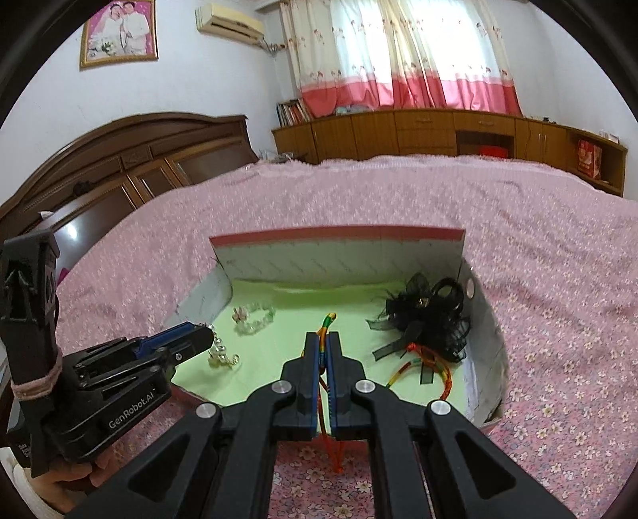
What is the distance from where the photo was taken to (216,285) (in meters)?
0.274

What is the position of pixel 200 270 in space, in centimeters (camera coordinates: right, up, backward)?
(-19.9, 1.2, -37.6)

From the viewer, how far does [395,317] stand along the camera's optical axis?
192 millimetres

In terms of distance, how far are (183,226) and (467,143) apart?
2.154 m

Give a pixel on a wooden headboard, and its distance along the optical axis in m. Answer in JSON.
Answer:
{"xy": [139, 159], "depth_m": 0.851}

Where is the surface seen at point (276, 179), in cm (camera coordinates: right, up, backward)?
(-17.0, 38.4, -90.1)

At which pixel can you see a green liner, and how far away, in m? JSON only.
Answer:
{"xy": [286, 315], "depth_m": 0.250}

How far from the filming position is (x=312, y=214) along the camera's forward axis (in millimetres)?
433

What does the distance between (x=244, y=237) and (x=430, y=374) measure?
0.710ft

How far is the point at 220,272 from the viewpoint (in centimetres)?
28.1

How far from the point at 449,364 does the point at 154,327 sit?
340 mm

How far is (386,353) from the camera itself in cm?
18.8

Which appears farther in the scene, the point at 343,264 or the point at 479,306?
the point at 343,264

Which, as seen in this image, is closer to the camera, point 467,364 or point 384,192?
point 467,364

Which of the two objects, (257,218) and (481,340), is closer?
(481,340)

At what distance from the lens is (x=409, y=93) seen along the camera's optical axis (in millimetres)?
1642

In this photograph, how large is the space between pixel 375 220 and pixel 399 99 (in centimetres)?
213.0

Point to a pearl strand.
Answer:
(221, 351)

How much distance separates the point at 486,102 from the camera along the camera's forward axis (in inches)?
54.46

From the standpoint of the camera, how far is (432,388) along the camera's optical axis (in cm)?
15.3
